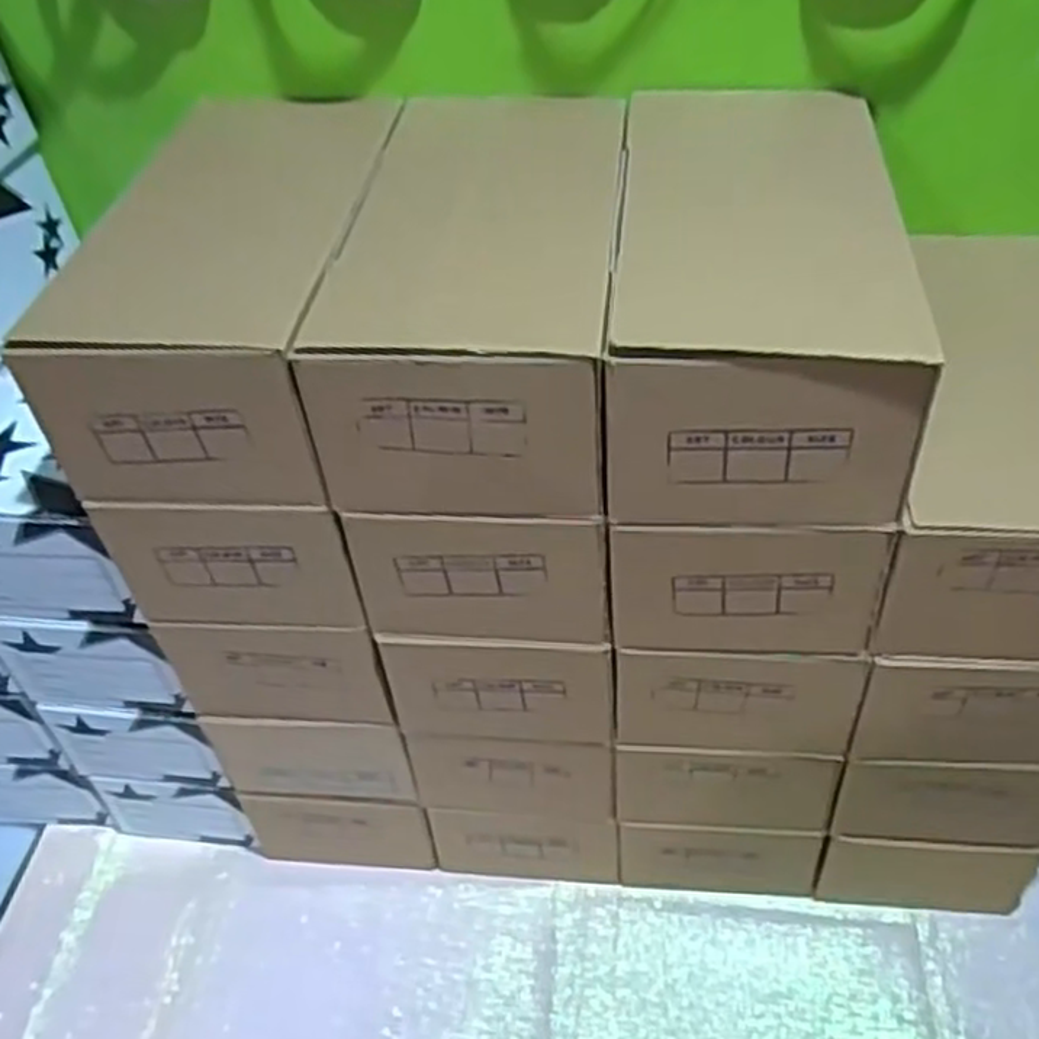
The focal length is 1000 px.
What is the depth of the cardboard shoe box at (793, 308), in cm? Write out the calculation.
Endpoints: (774, 91), (774, 526)
Actual span ≈ 23.3 cm
Span in the image = 526 - 91 = 435 px
Depth = focal length · actual span / span in the image = 1000 · 23.3 / 435 = 53.6 cm
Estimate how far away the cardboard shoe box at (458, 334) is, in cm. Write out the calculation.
Endpoints: (458, 98), (458, 516)
Actual span ≈ 23.1 cm
Span in the image = 516 - 98 = 418 px
Depth = focal length · actual span / span in the image = 1000 · 23.1 / 418 = 55.3 cm
